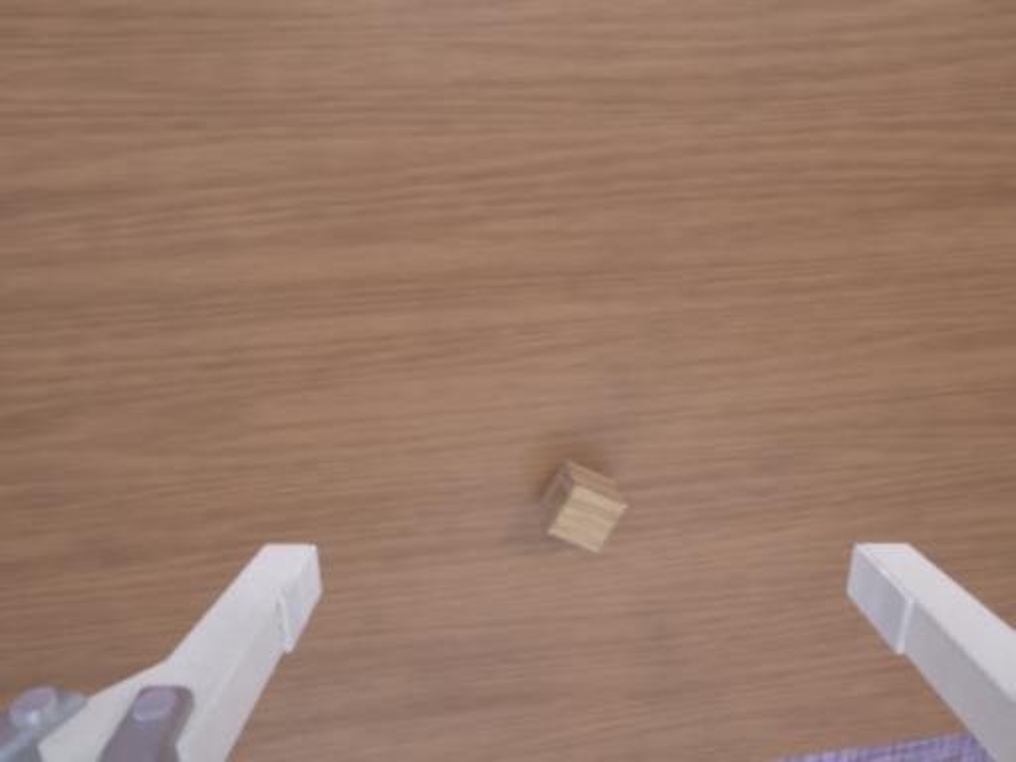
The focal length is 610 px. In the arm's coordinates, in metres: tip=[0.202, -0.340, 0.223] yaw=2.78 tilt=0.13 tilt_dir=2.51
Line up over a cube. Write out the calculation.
Cube: pixel (582, 507)
Where the gripper would land: (500, 343)
Error right in the picture ≈ 0.032 m
Error up in the picture ≈ -0.067 m
Picture right, in the arm's axes = (cos(yaw), sin(yaw)) = (cos(2.78), sin(2.78)) = (-0.935, 0.354)
Picture up, in the arm's axes = (-sin(yaw), cos(yaw)) = (-0.354, -0.935)
Move = error right × picture right + error up × picture up = 0.032 × (-0.935, 0.354) + (-0.067) × (-0.354, -0.935) = (-0.006, 0.074) m
New position = tip + move = (0.202, -0.340) + (-0.006, 0.074) = (0.196, -0.266) m
Distance to move = √((-0.006)² + 0.074²) = 0.074 m
Lined up before moving (within 0.02 m)? 0.074 ≥ 0.02, so no
